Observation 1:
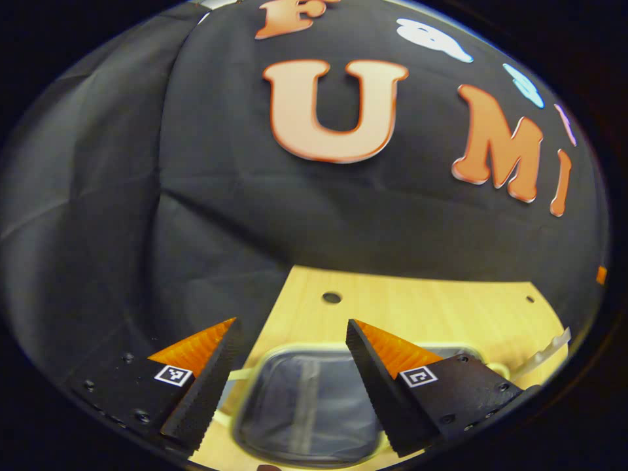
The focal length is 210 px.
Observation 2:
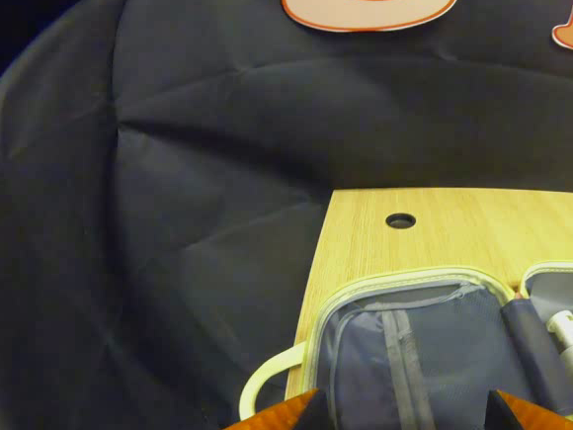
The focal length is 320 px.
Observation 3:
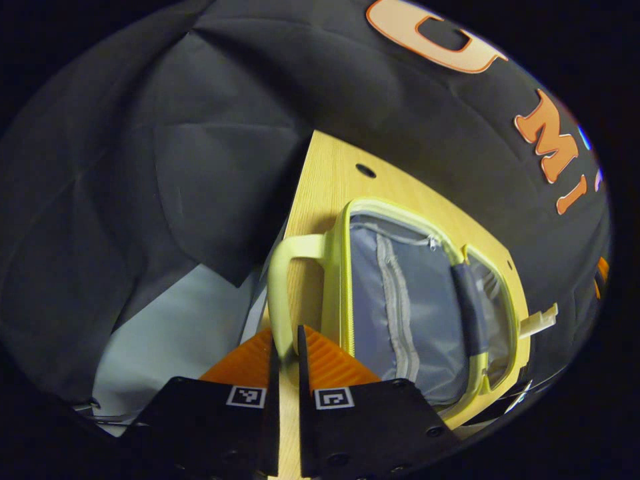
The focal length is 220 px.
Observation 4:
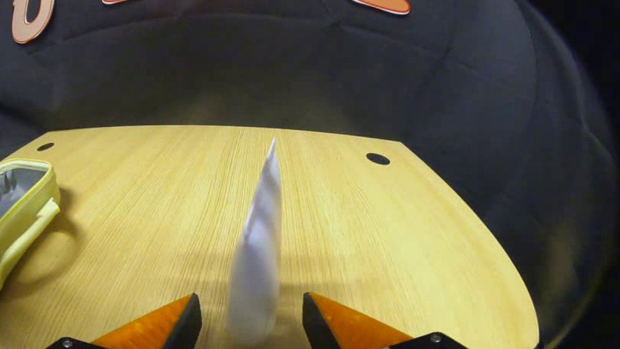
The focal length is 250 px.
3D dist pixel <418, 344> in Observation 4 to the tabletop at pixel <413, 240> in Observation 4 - 10.0 in
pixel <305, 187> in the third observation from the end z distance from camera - 28.7 in
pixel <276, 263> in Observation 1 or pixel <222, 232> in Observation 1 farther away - pixel <276, 263> in Observation 1
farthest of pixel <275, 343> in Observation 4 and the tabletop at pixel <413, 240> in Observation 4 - the tabletop at pixel <413, 240> in Observation 4
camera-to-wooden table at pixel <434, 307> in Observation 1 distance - 20.6 in
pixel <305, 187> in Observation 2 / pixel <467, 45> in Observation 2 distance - 18.7 in
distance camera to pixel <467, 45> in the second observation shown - 15.6 in
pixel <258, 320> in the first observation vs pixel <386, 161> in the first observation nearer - pixel <386, 161> in the first observation
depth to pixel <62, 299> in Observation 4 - 4.4 in
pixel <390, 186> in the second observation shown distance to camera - 27.1 in
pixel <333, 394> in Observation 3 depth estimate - 2.3 in
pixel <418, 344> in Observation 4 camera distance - 2.8 in
